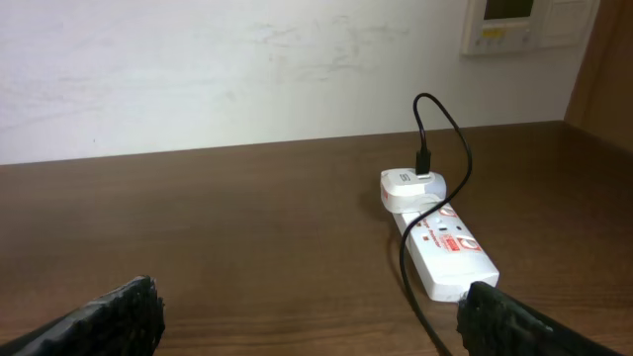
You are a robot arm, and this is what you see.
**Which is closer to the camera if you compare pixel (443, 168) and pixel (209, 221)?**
Pixel (209, 221) is in front.

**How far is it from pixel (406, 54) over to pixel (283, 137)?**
Around 26.7 cm.

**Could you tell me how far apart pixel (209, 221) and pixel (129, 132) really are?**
Roughly 31.1 cm.

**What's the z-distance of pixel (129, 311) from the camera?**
8.0 cm, roughly.

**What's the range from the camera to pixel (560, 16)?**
Roughly 53.3 cm from the viewpoint.

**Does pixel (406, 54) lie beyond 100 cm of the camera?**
No.

